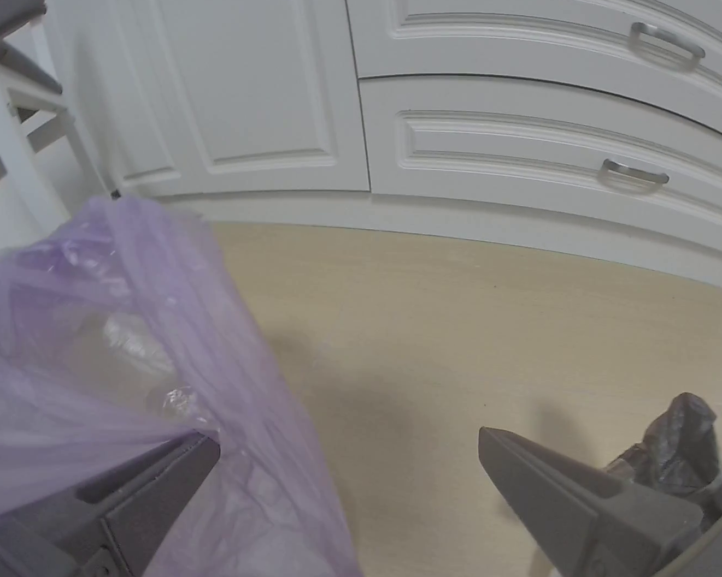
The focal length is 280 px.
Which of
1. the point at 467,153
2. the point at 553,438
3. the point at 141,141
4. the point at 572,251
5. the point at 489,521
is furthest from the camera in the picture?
the point at 141,141

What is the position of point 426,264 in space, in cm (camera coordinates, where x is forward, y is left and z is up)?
(44.7, -10.4, 3.8)

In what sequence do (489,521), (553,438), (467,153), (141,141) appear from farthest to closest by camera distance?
1. (141,141)
2. (467,153)
3. (553,438)
4. (489,521)

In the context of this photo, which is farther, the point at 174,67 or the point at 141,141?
the point at 141,141

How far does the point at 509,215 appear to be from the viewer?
1.368ft

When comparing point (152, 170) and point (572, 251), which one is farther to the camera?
point (152, 170)

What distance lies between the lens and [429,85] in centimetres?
31.6

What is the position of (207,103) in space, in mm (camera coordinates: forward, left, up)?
(415, 272, 337)

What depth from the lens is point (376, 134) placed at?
38.8 centimetres

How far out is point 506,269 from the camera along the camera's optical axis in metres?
0.417

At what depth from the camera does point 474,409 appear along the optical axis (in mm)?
275

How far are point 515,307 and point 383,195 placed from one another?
0.271 meters

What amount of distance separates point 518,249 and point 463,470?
0.359 m

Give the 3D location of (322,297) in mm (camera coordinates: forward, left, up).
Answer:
(419, 58, -14)

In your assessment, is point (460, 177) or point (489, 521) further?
point (460, 177)

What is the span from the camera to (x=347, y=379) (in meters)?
0.319

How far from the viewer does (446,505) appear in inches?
8.38

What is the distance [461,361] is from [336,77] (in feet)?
1.344

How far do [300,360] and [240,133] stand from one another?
16.13 inches

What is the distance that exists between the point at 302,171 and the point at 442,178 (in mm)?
237

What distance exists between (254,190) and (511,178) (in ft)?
1.540

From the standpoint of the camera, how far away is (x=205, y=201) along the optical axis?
1.984 ft

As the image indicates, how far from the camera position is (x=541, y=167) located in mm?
341
